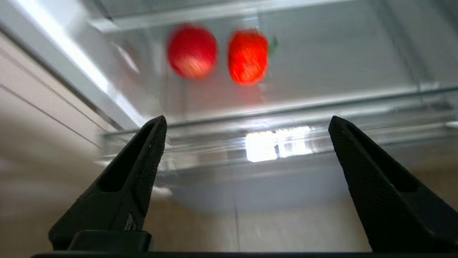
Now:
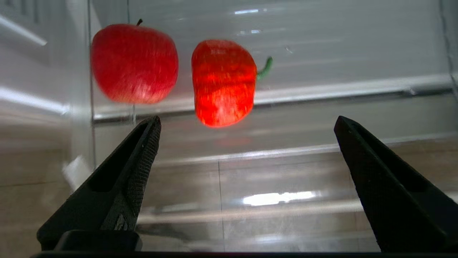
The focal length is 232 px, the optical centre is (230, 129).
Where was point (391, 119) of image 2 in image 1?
[379, 124]
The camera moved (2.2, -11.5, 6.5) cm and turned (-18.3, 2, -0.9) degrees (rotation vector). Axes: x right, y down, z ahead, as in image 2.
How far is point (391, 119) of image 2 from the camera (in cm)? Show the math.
Same point in image 1: (379, 124)
Lens distortion: small
With the camera's turn undone = (379, 124) rotated by (18.3, -2, 0.9) degrees = (377, 50)
Shift in y = 50 - 119 = -69 px
Pixels from centre = 50 - 129 = -79 px
Depth = (focal length · move down - pixels from centre · move ahead) / shift = (232 · (-11.5) - (-79) · 6.5) / (-69) = (-2668 - (-513.5)) / (-69) = -2154.5 / (-69) = 31.2 cm
